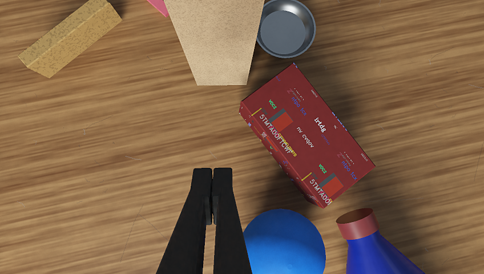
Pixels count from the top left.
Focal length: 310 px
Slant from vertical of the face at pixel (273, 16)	90 deg
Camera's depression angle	84 deg
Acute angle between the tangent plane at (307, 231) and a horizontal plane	51 deg
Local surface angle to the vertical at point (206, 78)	0 deg
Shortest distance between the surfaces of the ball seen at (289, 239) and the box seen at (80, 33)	210mm
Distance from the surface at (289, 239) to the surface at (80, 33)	235mm
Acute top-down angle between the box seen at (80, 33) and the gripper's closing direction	41 deg
